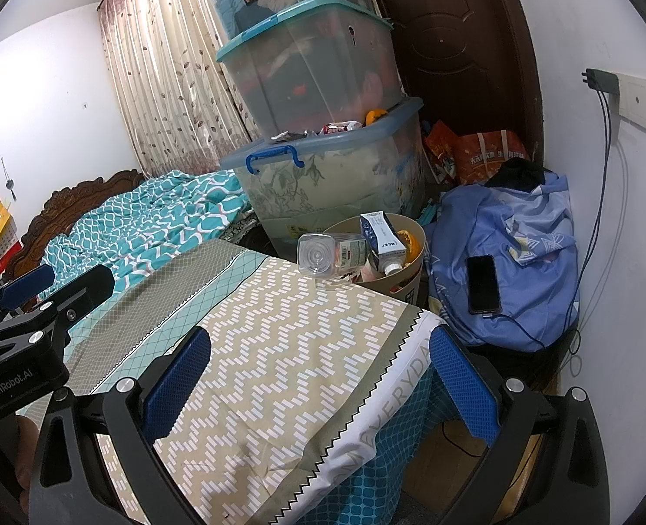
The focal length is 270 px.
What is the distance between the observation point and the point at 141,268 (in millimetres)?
666

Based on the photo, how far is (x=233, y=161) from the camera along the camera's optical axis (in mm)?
621

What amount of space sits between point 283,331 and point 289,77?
0.53m

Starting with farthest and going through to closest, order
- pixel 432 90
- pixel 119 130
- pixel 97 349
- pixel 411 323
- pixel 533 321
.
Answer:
pixel 119 130 > pixel 432 90 > pixel 533 321 > pixel 97 349 > pixel 411 323

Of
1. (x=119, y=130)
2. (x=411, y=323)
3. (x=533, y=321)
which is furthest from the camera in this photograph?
(x=119, y=130)

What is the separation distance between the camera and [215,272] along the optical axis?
52.5 cm

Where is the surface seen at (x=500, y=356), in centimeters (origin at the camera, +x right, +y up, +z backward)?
(41.2, -22.1, -49.2)

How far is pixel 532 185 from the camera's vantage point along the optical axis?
62.5 centimetres

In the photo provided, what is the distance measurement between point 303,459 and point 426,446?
1.828 feet

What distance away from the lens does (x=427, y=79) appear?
1011 mm

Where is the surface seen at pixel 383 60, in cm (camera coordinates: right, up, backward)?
(17.8, 57.8, -59.1)

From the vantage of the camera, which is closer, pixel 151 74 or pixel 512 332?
pixel 512 332

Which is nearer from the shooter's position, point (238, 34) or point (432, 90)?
point (238, 34)

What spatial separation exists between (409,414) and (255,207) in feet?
2.18

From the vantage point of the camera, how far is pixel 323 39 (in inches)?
15.84

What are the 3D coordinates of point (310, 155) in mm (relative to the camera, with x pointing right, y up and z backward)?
(-26, 221, -523)

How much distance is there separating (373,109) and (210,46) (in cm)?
121.4

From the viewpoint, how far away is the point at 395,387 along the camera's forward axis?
0.746 feet

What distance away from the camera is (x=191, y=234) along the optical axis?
75.3 centimetres

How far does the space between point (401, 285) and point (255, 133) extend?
1.30 m

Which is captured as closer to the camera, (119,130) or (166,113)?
(166,113)

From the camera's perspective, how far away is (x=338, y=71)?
450 millimetres

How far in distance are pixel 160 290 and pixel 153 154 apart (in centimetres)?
203.4
